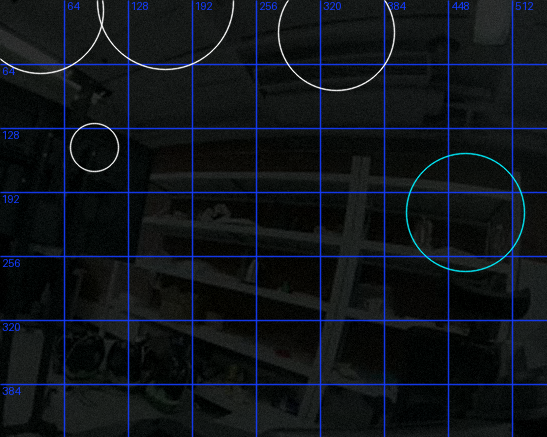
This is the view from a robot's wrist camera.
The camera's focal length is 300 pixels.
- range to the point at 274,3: 7 ft
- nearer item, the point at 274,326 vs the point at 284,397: the point at 284,397
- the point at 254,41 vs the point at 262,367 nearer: the point at 254,41
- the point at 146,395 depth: 6 ft
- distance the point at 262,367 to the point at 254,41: 9 ft
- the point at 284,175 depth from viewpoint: 8 ft
